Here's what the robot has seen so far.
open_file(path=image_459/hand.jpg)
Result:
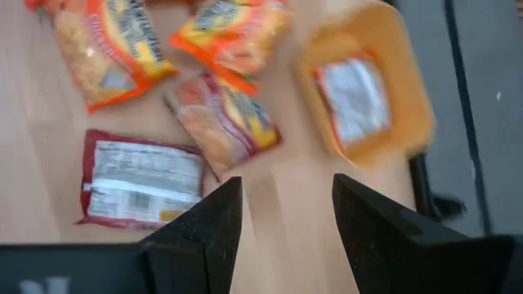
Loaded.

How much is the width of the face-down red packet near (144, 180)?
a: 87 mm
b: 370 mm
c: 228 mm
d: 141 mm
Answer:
d: 141 mm
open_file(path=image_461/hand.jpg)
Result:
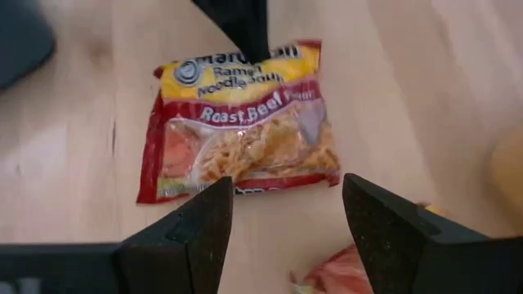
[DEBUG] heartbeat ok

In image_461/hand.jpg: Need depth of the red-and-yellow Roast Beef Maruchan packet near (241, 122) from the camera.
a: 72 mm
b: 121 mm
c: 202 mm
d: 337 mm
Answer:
c: 202 mm
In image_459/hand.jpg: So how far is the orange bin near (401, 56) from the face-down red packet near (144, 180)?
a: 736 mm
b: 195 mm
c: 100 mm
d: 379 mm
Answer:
d: 379 mm
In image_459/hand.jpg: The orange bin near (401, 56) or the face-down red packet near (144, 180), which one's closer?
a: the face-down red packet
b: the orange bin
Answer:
a: the face-down red packet
